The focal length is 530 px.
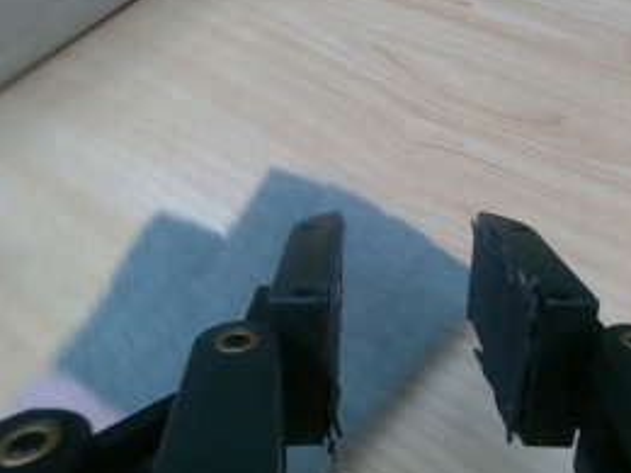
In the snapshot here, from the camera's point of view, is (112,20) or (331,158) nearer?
(331,158)

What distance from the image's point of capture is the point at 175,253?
186 millimetres

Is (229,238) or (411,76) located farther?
(411,76)

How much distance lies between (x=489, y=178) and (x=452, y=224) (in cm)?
2.8

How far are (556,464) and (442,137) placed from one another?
0.435ft

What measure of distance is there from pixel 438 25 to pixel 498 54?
37mm

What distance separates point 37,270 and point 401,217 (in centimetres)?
13.5

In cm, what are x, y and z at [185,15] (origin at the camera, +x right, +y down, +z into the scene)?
(-6.9, -11.9, 28.8)

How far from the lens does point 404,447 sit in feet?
0.497

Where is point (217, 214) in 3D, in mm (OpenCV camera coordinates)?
(-37, -8, 207)

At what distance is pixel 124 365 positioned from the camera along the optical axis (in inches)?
6.38

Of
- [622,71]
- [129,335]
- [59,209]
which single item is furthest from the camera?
[622,71]

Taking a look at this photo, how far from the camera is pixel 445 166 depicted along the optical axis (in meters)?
0.212

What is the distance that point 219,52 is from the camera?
0.877 feet

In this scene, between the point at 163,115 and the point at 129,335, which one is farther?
the point at 163,115

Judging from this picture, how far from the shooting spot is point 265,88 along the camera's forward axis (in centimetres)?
24.8

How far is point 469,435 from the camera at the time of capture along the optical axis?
0.151 m

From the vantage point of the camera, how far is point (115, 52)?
27.3 cm

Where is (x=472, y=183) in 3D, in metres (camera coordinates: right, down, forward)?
(0.062, -0.021, 0.206)

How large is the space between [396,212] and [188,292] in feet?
0.267

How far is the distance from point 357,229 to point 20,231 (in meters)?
0.130

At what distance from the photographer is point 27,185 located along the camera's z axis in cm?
22.4

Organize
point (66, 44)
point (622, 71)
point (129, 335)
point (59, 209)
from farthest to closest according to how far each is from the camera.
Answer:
point (66, 44), point (622, 71), point (59, 209), point (129, 335)
